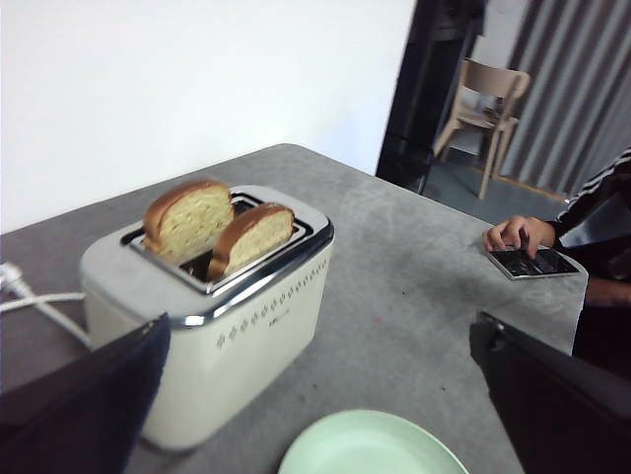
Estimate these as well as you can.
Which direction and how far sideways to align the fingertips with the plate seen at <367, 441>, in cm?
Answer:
Right: 4.7 centimeters
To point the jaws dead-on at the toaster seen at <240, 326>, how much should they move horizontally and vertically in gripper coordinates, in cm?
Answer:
Left: 7.4 centimeters, then down: 14.2 centimeters
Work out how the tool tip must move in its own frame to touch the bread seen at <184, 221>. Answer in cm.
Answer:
Left: 13.5 centimeters, then down: 6.8 centimeters, then forward: 30.2 centimeters
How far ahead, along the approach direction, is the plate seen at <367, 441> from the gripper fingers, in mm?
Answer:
Approx. 251 millimeters
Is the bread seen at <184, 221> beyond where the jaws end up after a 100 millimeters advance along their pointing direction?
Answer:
Yes
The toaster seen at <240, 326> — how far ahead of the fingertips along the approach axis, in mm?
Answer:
Approx. 231 millimeters
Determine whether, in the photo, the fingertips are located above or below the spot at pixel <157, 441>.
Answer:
Above
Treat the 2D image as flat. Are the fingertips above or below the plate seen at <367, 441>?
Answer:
Above
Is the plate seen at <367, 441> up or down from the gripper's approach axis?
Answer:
Down
